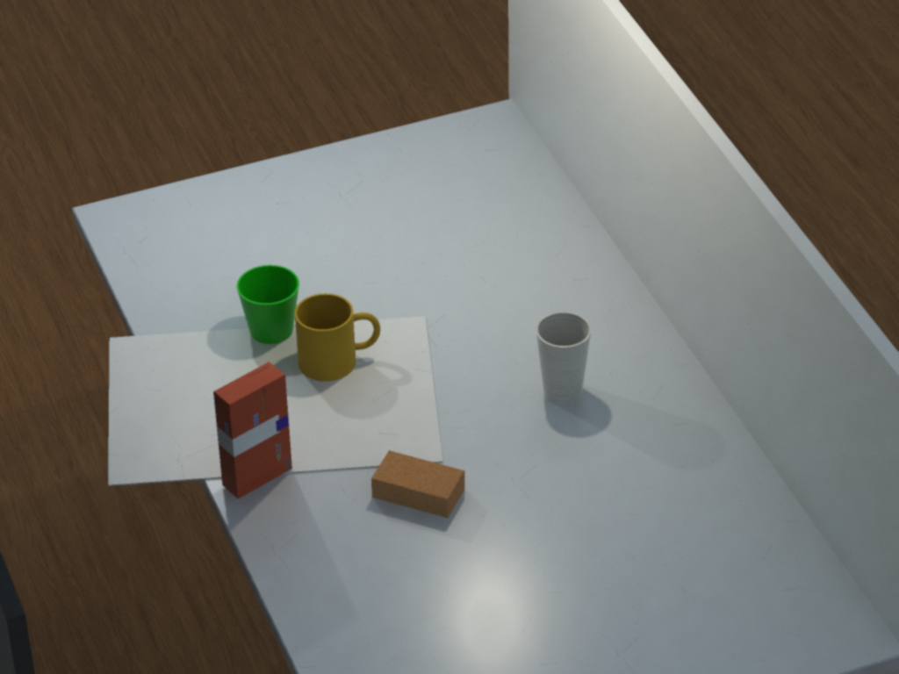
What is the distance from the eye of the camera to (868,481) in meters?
3.510

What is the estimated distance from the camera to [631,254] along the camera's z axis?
4.108m

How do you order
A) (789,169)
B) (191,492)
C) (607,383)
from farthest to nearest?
(789,169) > (191,492) > (607,383)

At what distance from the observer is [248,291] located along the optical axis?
4.006 metres

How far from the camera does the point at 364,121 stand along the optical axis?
561.3 cm

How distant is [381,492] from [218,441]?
224mm

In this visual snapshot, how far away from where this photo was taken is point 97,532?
475.0 cm

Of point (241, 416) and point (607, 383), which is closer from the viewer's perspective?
point (241, 416)

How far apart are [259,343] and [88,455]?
38.43 inches

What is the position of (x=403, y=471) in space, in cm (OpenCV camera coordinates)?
(-6.0, 17.7, 375.2)

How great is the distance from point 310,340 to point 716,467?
579 millimetres

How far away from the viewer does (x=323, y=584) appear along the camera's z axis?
3646mm

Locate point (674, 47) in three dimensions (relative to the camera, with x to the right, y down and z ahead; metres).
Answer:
(0.456, -0.585, 5.785)

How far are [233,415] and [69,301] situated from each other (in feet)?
5.253

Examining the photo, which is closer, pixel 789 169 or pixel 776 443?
pixel 776 443

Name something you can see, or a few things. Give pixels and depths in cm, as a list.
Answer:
- cup (563, 355): 382.7 cm
- mug (329, 336): 388.8 cm

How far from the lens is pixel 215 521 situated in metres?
4.764

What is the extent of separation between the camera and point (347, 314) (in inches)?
155.19
